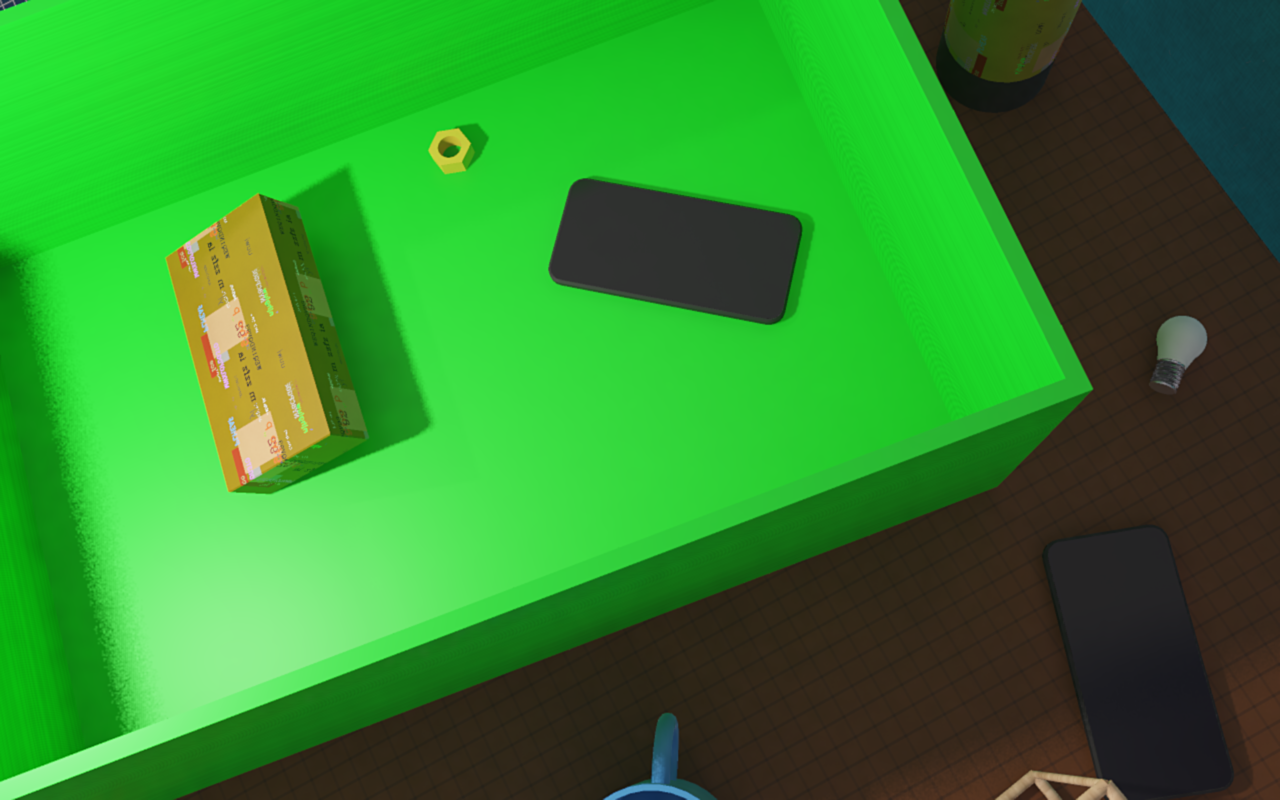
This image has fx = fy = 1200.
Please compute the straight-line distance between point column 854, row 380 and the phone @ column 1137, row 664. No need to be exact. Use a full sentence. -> The real-world distance between point column 854, row 380 and the phone @ column 1137, row 664 is approximately 24 centimetres.
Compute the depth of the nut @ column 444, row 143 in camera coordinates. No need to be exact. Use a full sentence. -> Seen from the camera, the nut @ column 444, row 143 lies at a depth of 84 centimetres.
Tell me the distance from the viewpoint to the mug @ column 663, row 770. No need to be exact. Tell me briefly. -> The depth of the mug @ column 663, row 770 is 64 centimetres.
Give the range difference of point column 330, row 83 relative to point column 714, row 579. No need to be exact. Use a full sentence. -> Compared with point column 714, row 579, point column 330, row 83 is farther from the lens by 11 centimetres.
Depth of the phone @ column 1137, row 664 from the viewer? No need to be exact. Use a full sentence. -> The phone @ column 1137, row 664 has a depth from the camera of 71 centimetres.
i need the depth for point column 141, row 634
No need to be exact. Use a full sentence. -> Point column 141, row 634 lies at roughly 77 centimetres from the camera.
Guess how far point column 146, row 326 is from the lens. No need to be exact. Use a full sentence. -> The range from the camera to point column 146, row 326 is 83 centimetres.
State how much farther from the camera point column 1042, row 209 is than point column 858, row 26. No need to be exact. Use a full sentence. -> Depth-wise, point column 1042, row 209 exceeds point column 858, row 26 by 15 centimetres.
